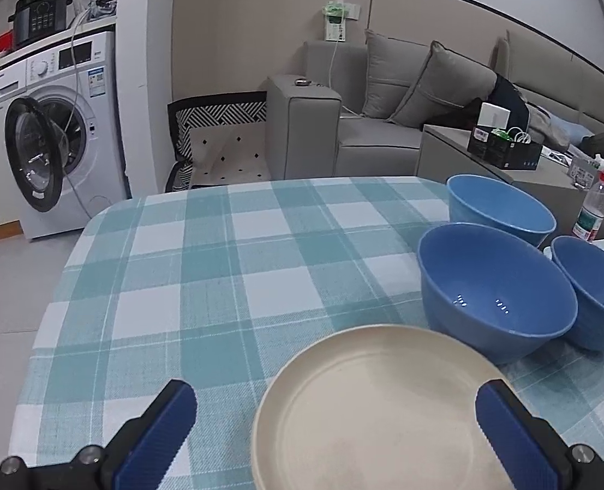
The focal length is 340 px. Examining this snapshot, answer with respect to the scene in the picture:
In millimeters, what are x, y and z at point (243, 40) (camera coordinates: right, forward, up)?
(-331, 1517, 1088)

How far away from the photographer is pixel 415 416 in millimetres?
230

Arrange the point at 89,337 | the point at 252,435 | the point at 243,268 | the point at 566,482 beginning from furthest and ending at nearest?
the point at 243,268 > the point at 89,337 > the point at 252,435 > the point at 566,482

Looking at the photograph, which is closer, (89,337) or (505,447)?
(505,447)

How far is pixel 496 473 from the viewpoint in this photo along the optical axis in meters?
0.171

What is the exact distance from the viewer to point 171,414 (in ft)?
0.290

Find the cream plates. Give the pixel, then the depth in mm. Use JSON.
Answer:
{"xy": [388, 460], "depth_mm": 201}

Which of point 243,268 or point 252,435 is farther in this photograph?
point 243,268

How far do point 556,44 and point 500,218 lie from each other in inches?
97.36

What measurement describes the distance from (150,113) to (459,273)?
4.291 feet

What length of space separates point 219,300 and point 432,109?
4.536ft

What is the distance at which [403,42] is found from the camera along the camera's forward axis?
1.417 meters

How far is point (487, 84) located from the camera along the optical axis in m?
1.284

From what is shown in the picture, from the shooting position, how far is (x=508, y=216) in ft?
1.493

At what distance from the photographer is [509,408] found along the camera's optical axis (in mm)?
76

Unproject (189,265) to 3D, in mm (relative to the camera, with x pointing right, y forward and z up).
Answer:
(-140, 399, -23)

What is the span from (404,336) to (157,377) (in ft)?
0.730

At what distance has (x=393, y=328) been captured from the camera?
10.53 inches
